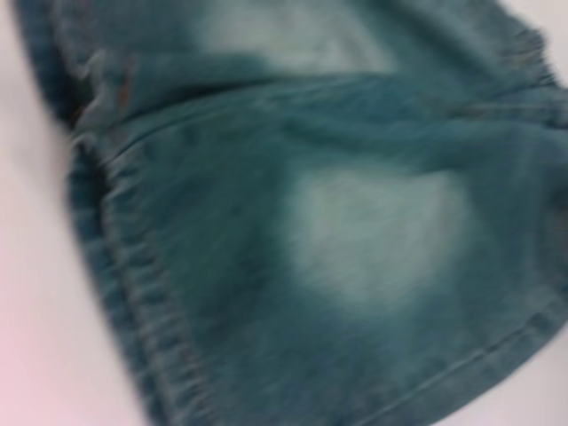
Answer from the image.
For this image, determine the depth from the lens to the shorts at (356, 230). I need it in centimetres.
approximately 32.1 centimetres

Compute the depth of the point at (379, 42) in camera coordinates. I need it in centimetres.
approximately 40.1 centimetres

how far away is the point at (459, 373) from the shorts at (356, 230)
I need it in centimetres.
approximately 11.0 centimetres

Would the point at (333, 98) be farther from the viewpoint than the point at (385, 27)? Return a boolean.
false

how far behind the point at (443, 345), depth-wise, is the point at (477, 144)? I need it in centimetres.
approximately 6.5 centimetres

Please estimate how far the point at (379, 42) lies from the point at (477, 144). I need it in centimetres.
approximately 10.4 centimetres

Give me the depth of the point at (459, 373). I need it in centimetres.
approximately 33.4 centimetres

